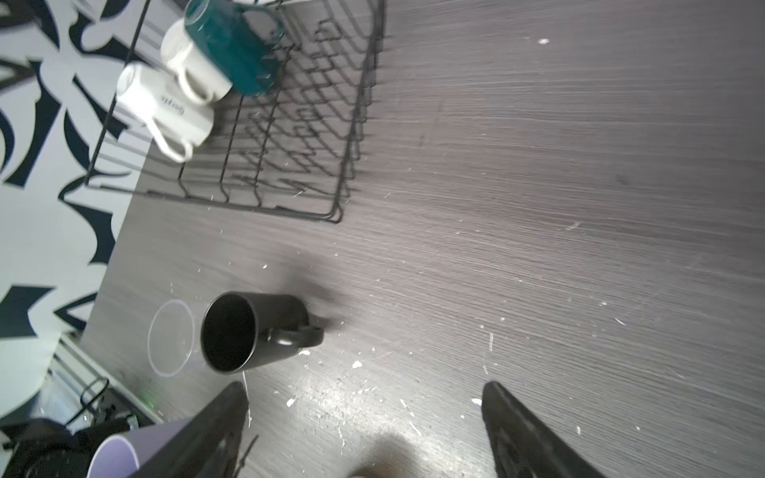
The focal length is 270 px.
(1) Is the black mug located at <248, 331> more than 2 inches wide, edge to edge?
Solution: yes
